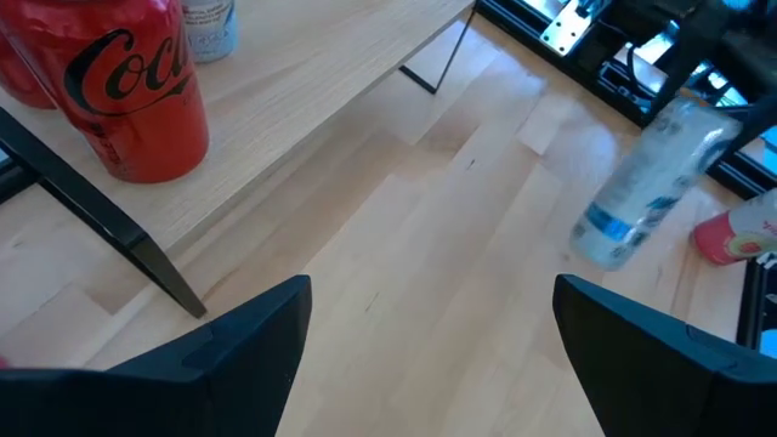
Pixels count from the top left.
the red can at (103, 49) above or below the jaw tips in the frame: Above
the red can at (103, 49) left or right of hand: Left
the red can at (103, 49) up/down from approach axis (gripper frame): Up 67 millimetres
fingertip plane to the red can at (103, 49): 69 millimetres
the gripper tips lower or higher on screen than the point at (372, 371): Higher
